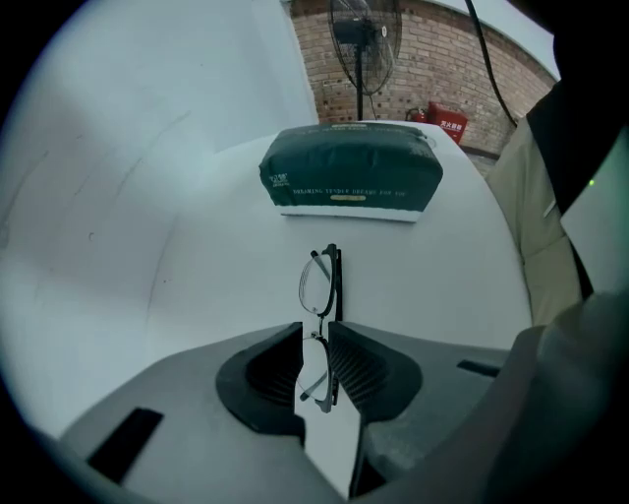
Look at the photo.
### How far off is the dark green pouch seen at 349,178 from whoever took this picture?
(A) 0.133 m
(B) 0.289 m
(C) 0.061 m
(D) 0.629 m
A

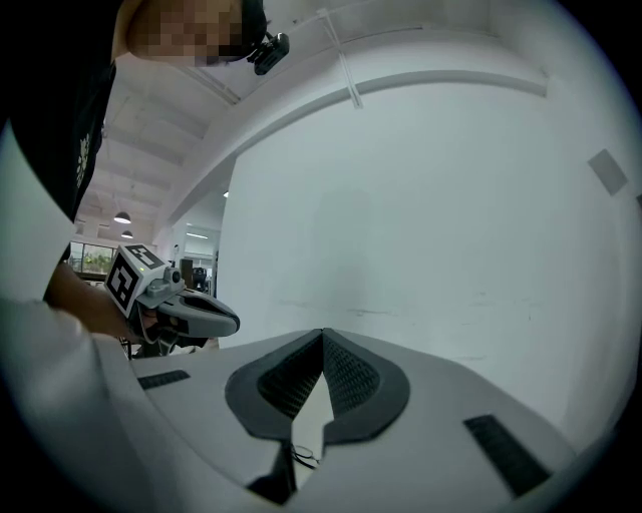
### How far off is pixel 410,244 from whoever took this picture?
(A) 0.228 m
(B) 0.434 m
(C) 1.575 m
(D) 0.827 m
B

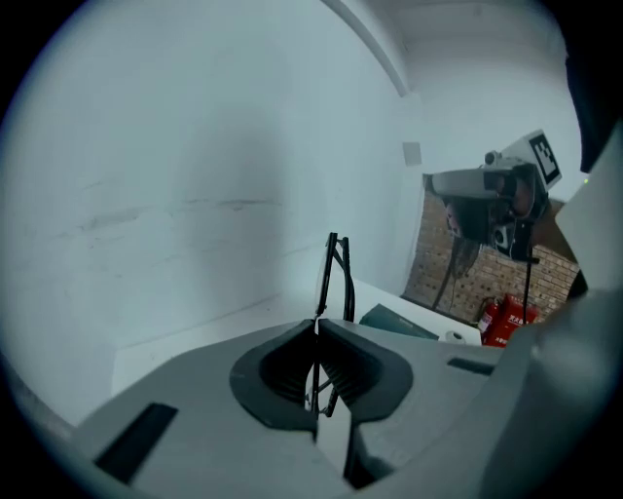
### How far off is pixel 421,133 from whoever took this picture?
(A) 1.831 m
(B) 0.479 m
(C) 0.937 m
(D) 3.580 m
C

